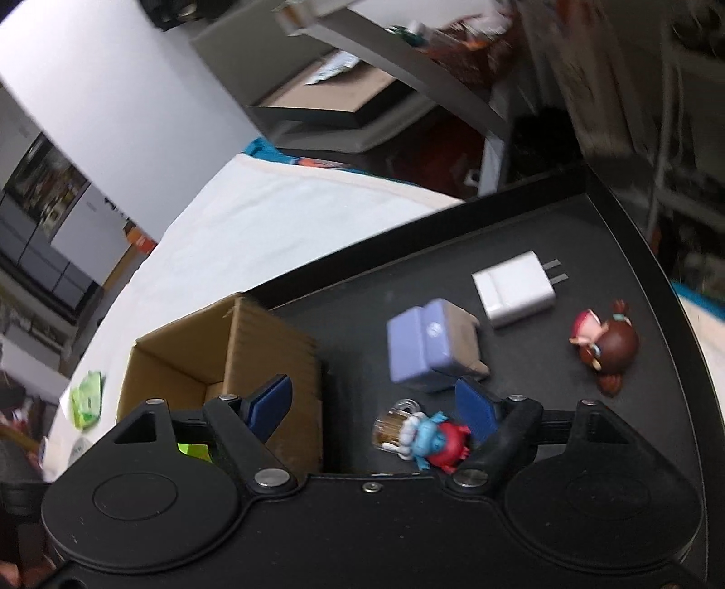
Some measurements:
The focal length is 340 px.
Now find how far pixel (391, 410) is from the tray near (602, 217). I need it in inches. 8.5in
How far away does the tray near (602, 217) sit from the point where this was shot (inches)? 8.3in
If I'm looking through this camera, how far away is pixel (432, 462) (inches)? 7.2in
Which has the lower depth value, pixel (219, 259) or pixel (381, 508)? pixel (381, 508)
Depth to pixel (391, 410), please. I need it in inches. 8.7in
what depth is pixel (306, 313) at
I need it in inches. 12.0in
Pixel (560, 189) or pixel (359, 97): which one is farther away from the camera? pixel (359, 97)
